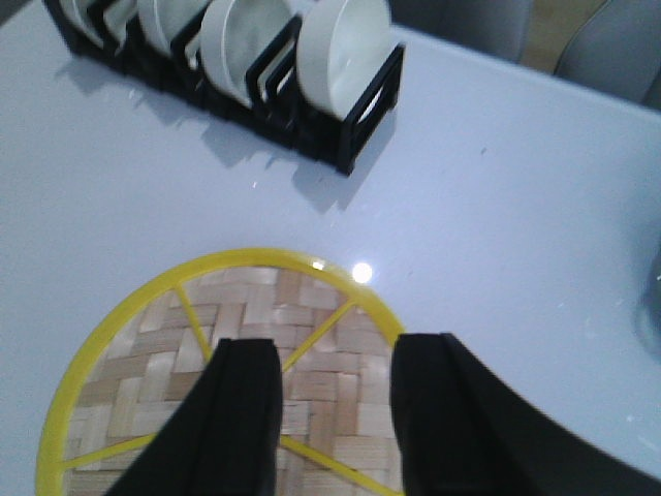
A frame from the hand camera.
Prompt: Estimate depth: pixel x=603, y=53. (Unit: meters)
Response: 0.619

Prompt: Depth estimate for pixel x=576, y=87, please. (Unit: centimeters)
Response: 59.7

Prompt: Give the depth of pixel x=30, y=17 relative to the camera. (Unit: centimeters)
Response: 67.5

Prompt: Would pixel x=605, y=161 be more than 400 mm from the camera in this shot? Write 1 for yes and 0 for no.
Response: 1

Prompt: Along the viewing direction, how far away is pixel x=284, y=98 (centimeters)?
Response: 55.9

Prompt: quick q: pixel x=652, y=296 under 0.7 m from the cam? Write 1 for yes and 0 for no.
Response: 1

